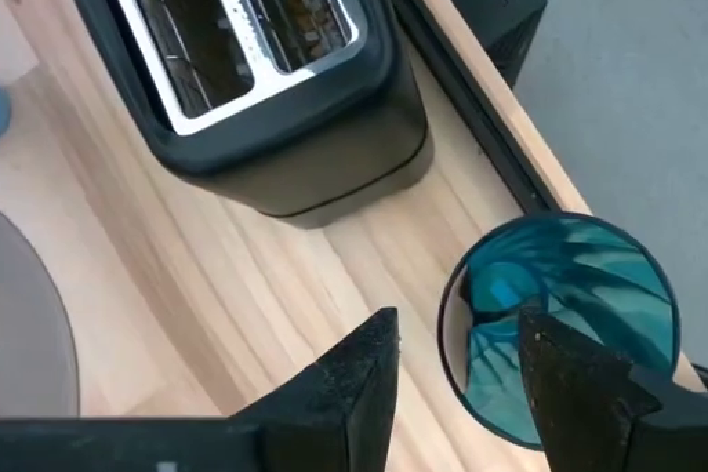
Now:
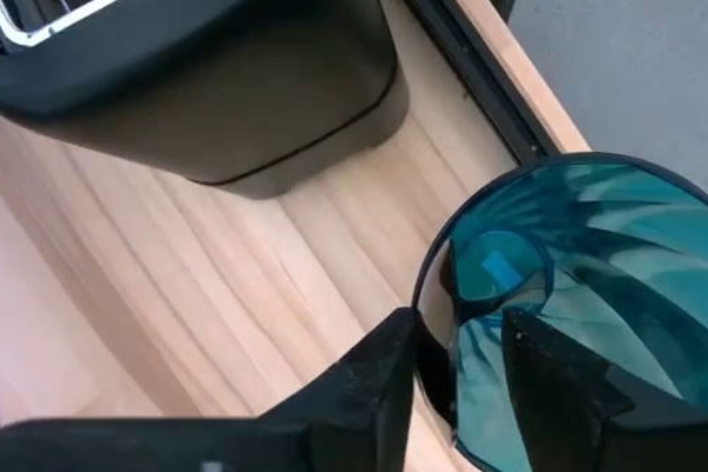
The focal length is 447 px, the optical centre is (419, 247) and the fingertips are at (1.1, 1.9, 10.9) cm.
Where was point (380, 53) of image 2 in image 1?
[415, 119]
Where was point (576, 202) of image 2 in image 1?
[566, 242]
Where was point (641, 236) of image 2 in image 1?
[617, 273]
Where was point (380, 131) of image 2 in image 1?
[410, 178]
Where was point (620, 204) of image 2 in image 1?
[602, 247]
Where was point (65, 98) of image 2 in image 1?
[211, 163]
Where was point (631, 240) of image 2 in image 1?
[609, 277]
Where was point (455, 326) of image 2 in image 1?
[470, 331]
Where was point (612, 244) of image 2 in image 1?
[593, 280]
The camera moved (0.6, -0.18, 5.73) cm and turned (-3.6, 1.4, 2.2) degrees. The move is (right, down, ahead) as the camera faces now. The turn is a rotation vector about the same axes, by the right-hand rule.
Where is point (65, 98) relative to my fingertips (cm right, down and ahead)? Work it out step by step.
In image 1: (211, 163)
Lens distortion: small
Without the rotation = (211, 163) rotated by (3.6, -1.4, -2.2) degrees = (191, 141)
Parallax in x = 191 - 65 = 126 px
Pixels from centre = 191 - 419 = -228 px
Depth = (focal length * move right - pixels from centre * move ahead) / parallax = (447 * 0.6 - (-228) * 5.73) / 126 = (268.2 - (-1306.44)) / 126 = 1574.64 / 126 = 12.5 cm
Right of the camera = (x - centre x) * depth / focal length = (65 - 419) * 12.5 / 447 = -9.9 cm
Down from the camera = (y - centre y) * depth / focal length = (98 - 247) * 12.5 / 447 = -4.2 cm
From the fingertips = (right, down, depth) - fingertips = (-9.9, -4.2, 12.5) - (1.1, 1.9, 10.9) = (-11.0, -6.1, 1.6) cm
Between the fingers? no
